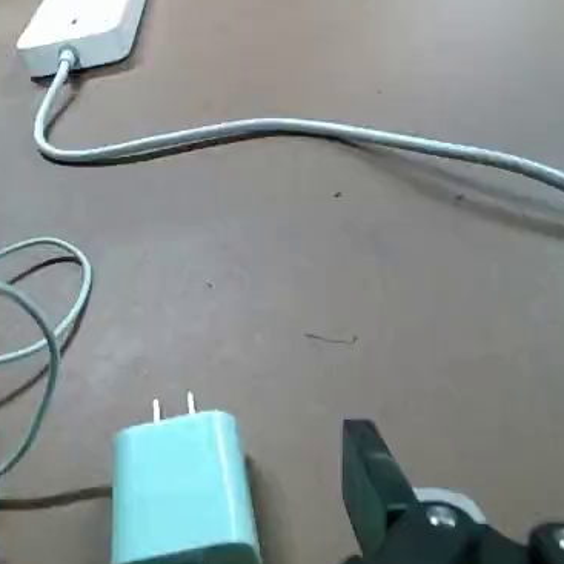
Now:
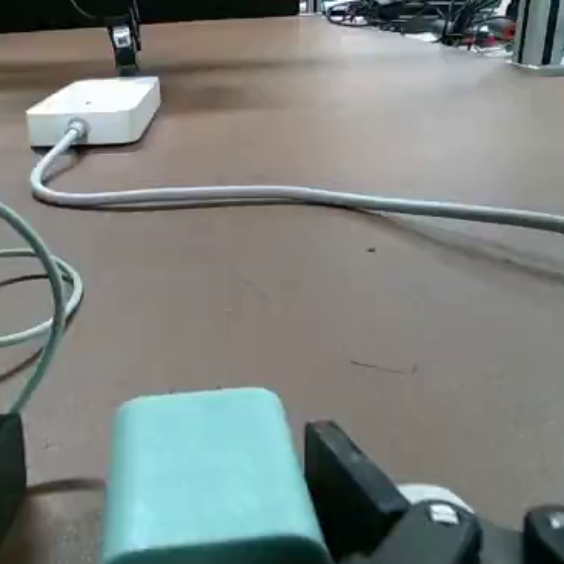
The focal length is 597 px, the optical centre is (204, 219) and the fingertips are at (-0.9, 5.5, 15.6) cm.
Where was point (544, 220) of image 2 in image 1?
[501, 160]
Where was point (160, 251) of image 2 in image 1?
[154, 215]
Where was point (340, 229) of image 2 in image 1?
[313, 166]
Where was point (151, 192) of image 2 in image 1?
[143, 142]
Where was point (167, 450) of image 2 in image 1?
[150, 473]
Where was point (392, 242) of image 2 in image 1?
[360, 178]
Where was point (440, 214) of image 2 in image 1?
[405, 147]
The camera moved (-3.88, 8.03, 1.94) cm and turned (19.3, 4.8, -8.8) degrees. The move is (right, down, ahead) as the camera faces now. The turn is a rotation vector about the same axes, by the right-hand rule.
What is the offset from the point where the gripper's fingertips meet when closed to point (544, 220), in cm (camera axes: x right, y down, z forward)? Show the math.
Same point in image 1: (501, 160)
Lens distortion: small
Without the rotation = (501, 160) rotated by (-19.3, -4.8, 8.8) degrees = (440, 405)
Shift in y = 405 − 220 = 185 px
Pixels from centre = 405 − 219 = 186 px
Depth = (focal length × move down − pixels from centre × move ahead) / shift = (597 × 8.03 − 186 × 1.94) / 185 = (4793.91 − 360.84) / 185 = 4433.07 / 185 = 24.0 cm
Right of the camera = (x − centre x) × depth / focal length = (544 − 204) × 24.0 / 597 = 13.7 cm
Down from the camera = (y − centre y) × depth / focal length = (220 − 219) × 24.0 / 597 = 0.0 cm
From the fingertips = (right, down, depth) − fingertips = (13.7, 0.0, 24.0) − (-0.9, 5.5, 15.6) = (14.6, -5.5, 8.4) cm
Between the fingers? no
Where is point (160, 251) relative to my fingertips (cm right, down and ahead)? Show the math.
Same point in image 1: (154, 215)
Lens distortion: small
Without the rotation = (154, 215) rotated by (-19.3, -4.8, 8.8) degrees = (84, 412)
Shift in y = 412 − 251 = 161 px
Pixels from centre = 412 − 219 = 193 px
Depth = (focal length × move down − pixels from centre × move ahead) / shift = (597 × 8.03 − 193 × 1.94) / 161 = (4793.91 − 374.42) / 161 = 4419.49 / 161 = 27.5 cm
Right of the camera = (x − centre x) × depth / focal length = (160 − 204) × 27.5 / 597 = -2.0 cm
Down from the camera = (y − centre y) × depth / focal length = (251 − 219) × 27.5 / 597 = 1.5 cm
From the fingertips = (right, down, depth) − fingertips = (-2.0, 1.5, 27.5) − (-0.9, 5.5, 15.6) = (-1.1, -4.0, 11.9) cm
Between the fingers? no
